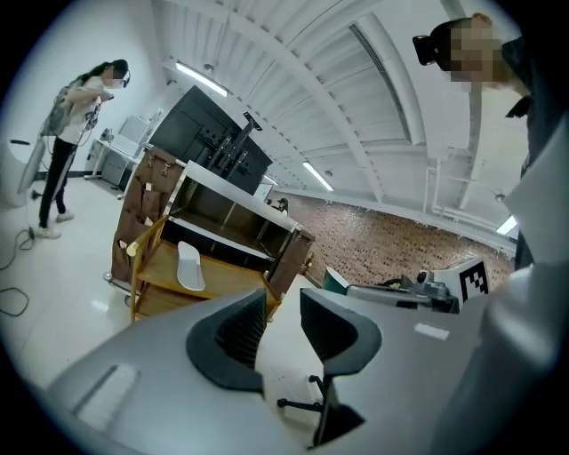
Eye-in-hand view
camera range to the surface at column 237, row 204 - 1.14 metres.
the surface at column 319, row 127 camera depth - 2.24 metres.
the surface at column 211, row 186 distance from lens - 0.62 metres.
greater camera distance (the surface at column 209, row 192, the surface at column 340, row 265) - The surface at column 340, row 265.
